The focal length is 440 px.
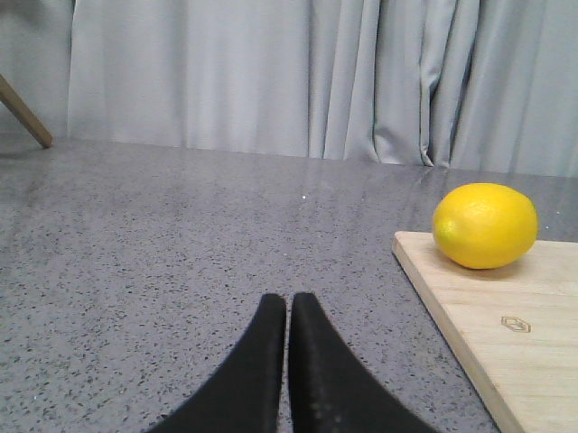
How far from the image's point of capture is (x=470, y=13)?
64.1 cm

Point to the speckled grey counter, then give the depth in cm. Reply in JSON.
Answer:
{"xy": [163, 253], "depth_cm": 36.6}

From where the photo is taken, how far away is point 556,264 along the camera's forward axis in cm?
36.9

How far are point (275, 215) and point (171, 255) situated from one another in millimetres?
137

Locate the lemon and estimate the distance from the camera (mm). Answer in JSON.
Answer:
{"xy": [485, 225], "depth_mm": 313}

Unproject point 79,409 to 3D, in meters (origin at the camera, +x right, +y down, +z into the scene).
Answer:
(-0.098, 0.100, 0.211)

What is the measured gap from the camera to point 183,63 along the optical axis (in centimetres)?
67.6

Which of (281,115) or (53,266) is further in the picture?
(281,115)

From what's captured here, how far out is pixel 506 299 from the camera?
305 millimetres

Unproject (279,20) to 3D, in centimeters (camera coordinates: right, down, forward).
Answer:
(-1.5, -26.0, 65.2)

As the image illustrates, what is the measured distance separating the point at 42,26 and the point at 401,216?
0.562 meters

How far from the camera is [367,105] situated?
693 mm

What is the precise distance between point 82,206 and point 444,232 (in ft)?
1.120

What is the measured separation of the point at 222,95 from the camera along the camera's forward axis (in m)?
0.693

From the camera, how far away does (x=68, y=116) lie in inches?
27.06

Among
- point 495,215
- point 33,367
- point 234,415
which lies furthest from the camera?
point 495,215

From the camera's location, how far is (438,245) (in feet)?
1.116

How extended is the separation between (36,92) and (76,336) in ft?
1.768

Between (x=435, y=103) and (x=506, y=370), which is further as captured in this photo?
(x=435, y=103)
